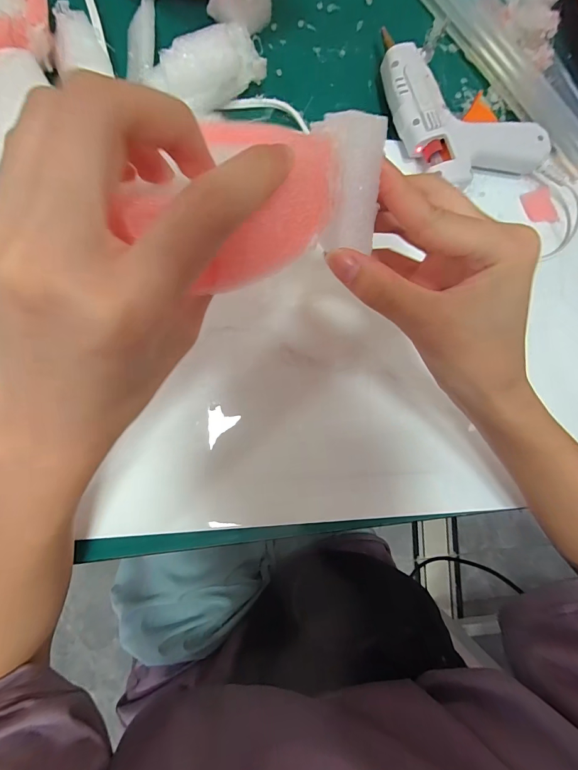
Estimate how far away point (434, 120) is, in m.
0.263
